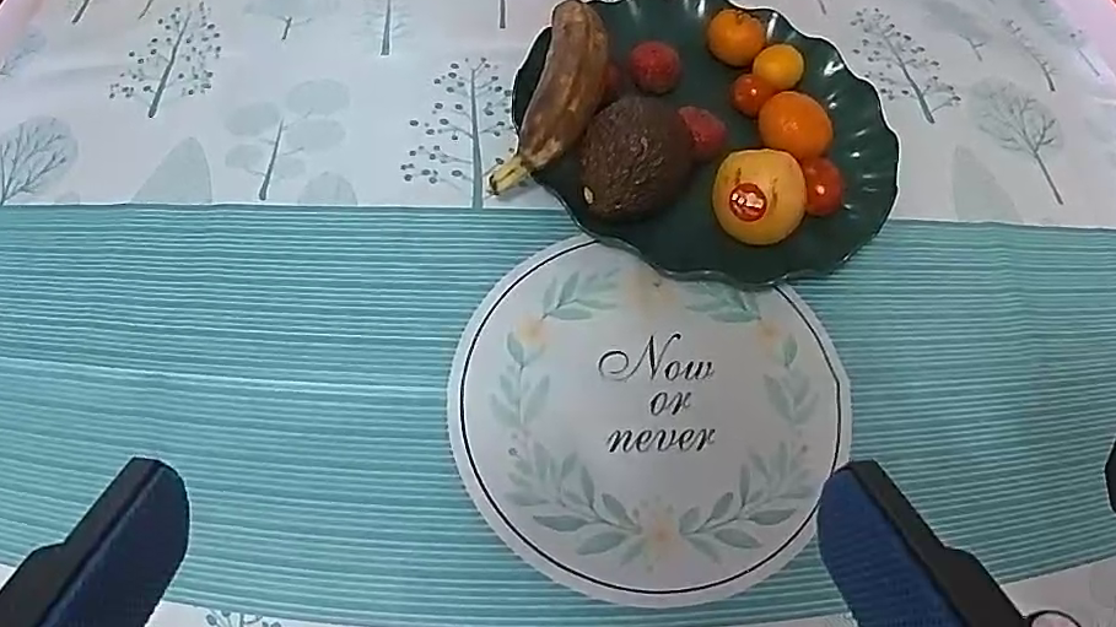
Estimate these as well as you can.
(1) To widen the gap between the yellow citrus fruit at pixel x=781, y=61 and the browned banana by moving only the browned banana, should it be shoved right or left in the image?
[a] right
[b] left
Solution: [b]
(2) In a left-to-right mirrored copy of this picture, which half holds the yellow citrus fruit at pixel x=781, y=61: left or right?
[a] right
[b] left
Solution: [b]
